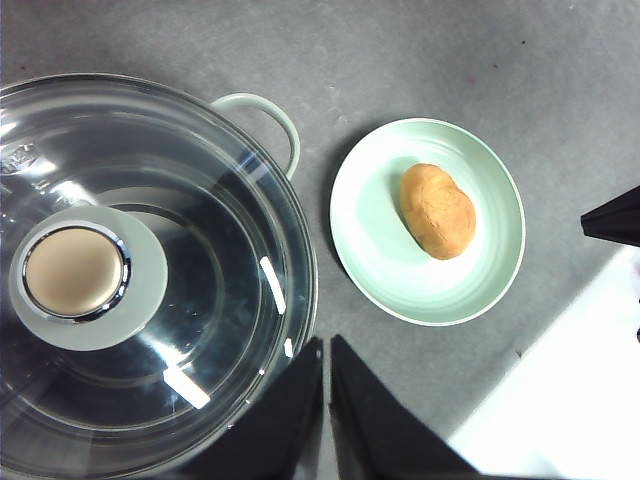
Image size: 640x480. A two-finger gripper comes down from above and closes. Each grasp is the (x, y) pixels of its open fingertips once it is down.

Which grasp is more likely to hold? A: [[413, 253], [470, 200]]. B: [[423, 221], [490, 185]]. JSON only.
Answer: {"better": "A", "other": "finger_hits_object"}

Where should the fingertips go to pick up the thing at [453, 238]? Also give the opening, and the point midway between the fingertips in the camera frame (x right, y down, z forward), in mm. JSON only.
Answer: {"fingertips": [[418, 264], [477, 206]], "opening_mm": 90, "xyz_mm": [114, -4, 447]}

